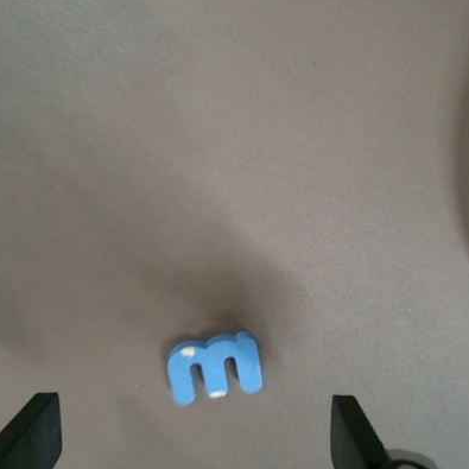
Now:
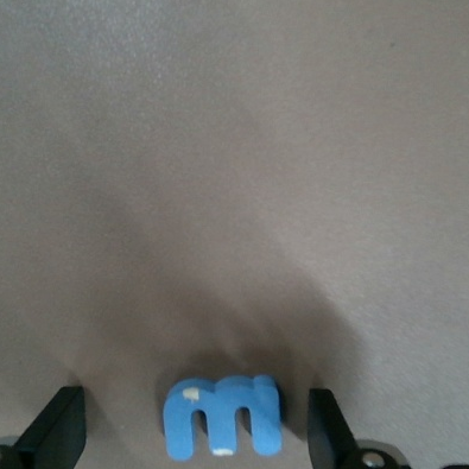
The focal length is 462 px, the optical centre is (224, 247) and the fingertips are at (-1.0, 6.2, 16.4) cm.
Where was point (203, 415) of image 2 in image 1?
[199, 367]
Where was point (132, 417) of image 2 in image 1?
[142, 376]
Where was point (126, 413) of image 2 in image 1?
[137, 374]
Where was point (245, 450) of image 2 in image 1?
[234, 391]
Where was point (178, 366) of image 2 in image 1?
[175, 331]
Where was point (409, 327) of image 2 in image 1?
[352, 281]
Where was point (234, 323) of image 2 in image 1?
[214, 293]
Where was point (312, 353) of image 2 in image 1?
[280, 310]
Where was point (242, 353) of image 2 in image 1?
[224, 315]
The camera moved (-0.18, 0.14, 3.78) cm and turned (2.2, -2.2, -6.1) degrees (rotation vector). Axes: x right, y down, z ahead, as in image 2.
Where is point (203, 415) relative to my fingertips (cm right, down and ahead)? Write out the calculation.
Match in image 1: (199, 367)
Lens distortion: small
Corrected for the turn = (199, 367) rotated by (-2.2, 2.2, 6.1) degrees = (203, 383)
Shift in y = 383 - 415 = -32 px
Pixels from centre = 383 - 247 = 136 px
Depth = (focal length × move down - pixels from centre × move ahead) / shift = (462 × 0.14 - 136 × 3.78) / (-32) = (64.68 - 514.08) / (-32) = -449.4 / (-32) = 14.0 cm
Right of the camera = (x - centre x) × depth / focal length = (203 - 224) × 14.0 / 462 = -0.6 cm
Down from the camera = (y - centre y) × depth / focal length = (415 - 247) × 14.0 / 462 = 5.1 cm
Offset = (right, down, depth) - fingertips = (-0.6, 5.1, 14.0) - (-1.0, 6.2, 16.4) = (0.4, -1.1, -2.4) cm
Would the fingertips close on that exact spot? maybe
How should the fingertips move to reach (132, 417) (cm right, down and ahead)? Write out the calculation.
Match in image 1: (142, 376)
Lens distortion: small
Corrected for the turn = (142, 376) rotated by (-2.2, 2.2, 6.1) degrees = (145, 386)
Shift in y = 386 - 417 = -31 px
Pixels from centre = 386 - 247 = 139 px
Depth = (focal length × move down - pixels from centre × move ahead) / shift = (462 × 0.14 - 139 × 3.78) / (-31) = (64.68 - 525.42) / (-31) = -460.74 / (-31) = 14.9 cm
Right of the camera = (x - centre x) × depth / focal length = (132 - 224) × 14.9 / 462 = -3.0 cm
Down from the camera = (y - centre y) × depth / focal length = (417 - 247) × 14.9 / 462 = 5.5 cm
Offset = (right, down, depth) - fingertips = (-3.0, 5.5, 14.9) - (-1.0, 6.2, 16.4) = (-2.0, -0.7, -1.5) cm
Would the fingertips close on that exact spot? yes
